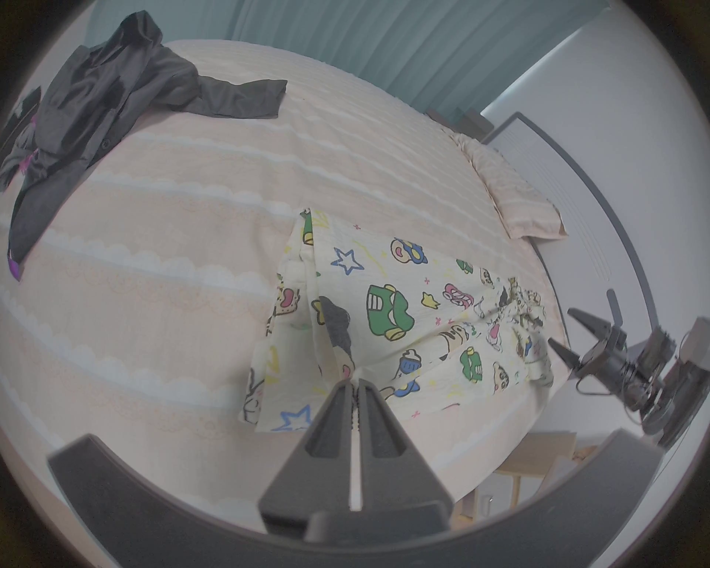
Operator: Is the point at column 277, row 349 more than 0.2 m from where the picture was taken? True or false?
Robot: false
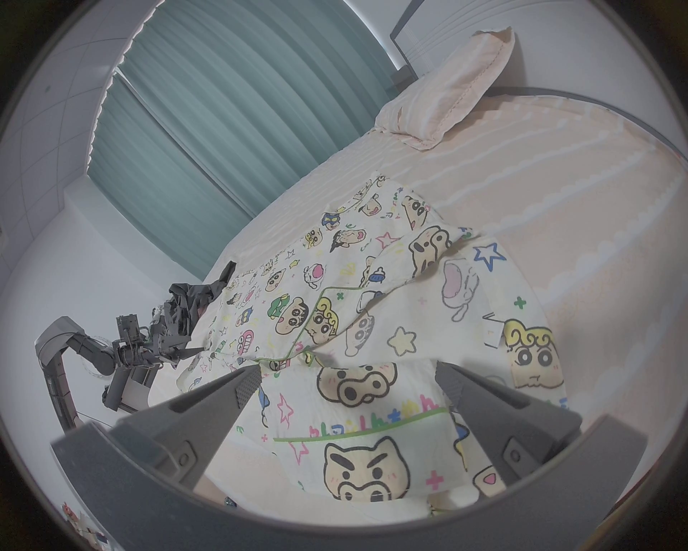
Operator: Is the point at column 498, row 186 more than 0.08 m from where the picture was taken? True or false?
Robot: true
